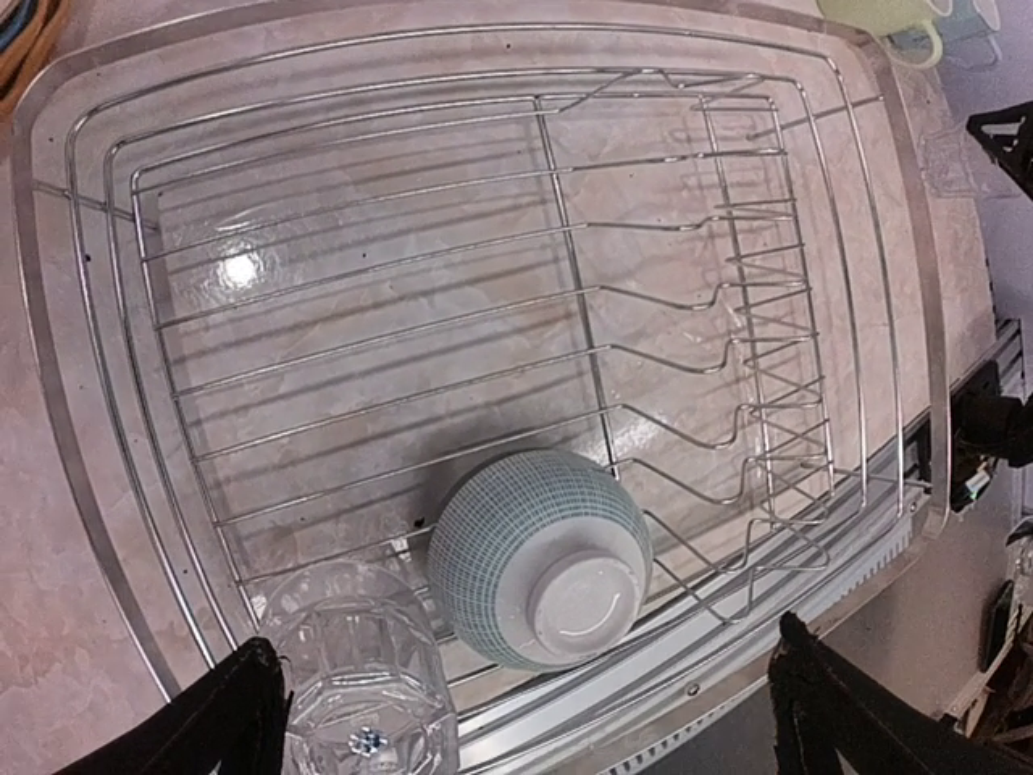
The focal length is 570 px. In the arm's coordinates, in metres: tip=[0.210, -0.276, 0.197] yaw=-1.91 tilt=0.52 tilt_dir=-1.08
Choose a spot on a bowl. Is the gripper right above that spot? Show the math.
Bowl: pixel (539, 561)
Where the gripper would land: (385, 475)
Offset right in the image ≈ 0.052 m
Offset up in the image ≈ -0.030 m
Image right, in the arm's axes = (cos(yaw), sin(yaw)) = (cos(-1.91), sin(-1.91)) = (-0.333, -0.943)
Image up, in the arm's axes = (-sin(yaw), cos(yaw)) = (0.943, -0.333)
Move = offset right × image right + offset up × image up = 0.052 × (-0.333, -0.943) + (-0.030) × (0.943, -0.333) = (-0.046, -0.039) m
Target = tip + move = (0.210, -0.276) + (-0.046, -0.039) = (0.164, -0.315) m
Distance to move = √((-0.046)² + (-0.039)²) = 0.060 m
Lined up (within 0.02 m)? 0.060 ≥ 0.02, so no
